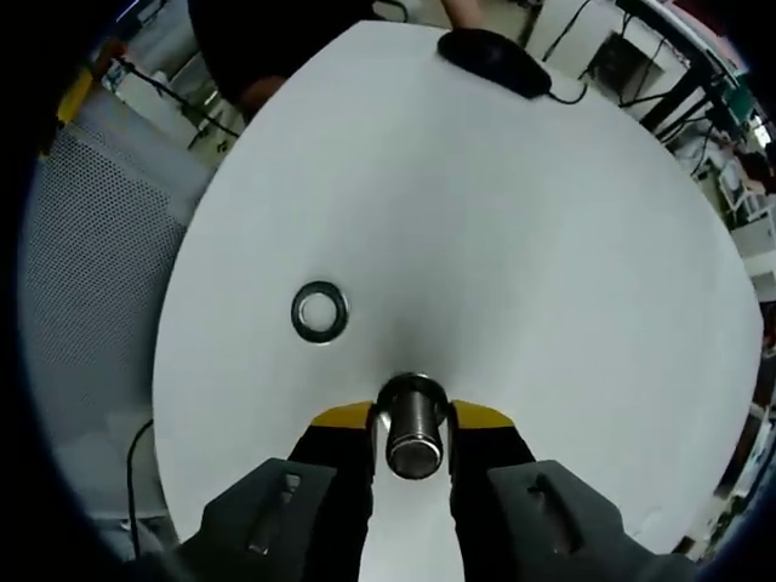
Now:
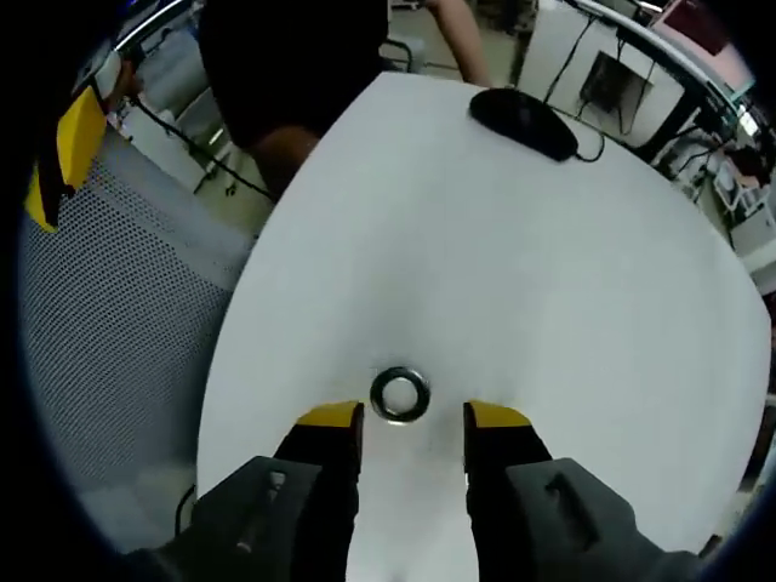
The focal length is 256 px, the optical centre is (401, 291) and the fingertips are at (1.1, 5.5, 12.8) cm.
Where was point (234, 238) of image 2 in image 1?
[196, 173]
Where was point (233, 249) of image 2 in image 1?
[193, 183]
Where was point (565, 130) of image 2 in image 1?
[538, 69]
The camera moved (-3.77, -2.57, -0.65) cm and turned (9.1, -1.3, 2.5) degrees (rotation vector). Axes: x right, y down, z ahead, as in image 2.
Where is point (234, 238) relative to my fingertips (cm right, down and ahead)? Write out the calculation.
Same point in image 1: (196, 173)
Lens distortion: too large to triangulate
Depth by eye ≈ 17.0 cm
Right of the camera ≈ -13.3 cm
Down from the camera ≈ -4.3 cm
From the fingertips = (right, down, depth) - fingertips = (-13.3, -4.3, 17.0) - (1.1, 5.5, 12.8) = (-14.4, -9.8, 4.2) cm
Between the fingers? no
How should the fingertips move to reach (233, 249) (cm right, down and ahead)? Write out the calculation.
Same point in image 1: (193, 183)
Lens distortion: too large to triangulate
Depth by eye ≈ 17.3 cm
Right of the camera ≈ -13.6 cm
Down from the camera ≈ -3.5 cm
From the fingertips = (right, down, depth) - fingertips = (-13.6, -3.5, 17.3) - (1.1, 5.5, 12.8) = (-14.7, -9.0, 4.5) cm
Between the fingers? no
